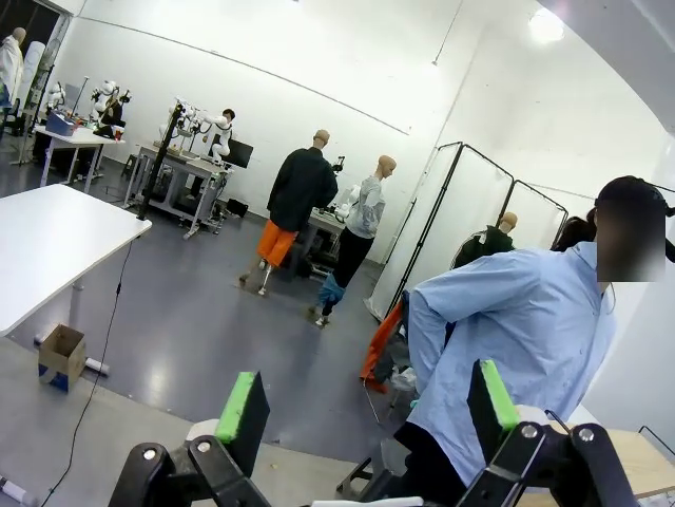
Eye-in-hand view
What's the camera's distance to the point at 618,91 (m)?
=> 2.55
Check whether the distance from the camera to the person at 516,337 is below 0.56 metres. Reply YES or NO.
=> NO
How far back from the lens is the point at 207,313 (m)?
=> 3.18
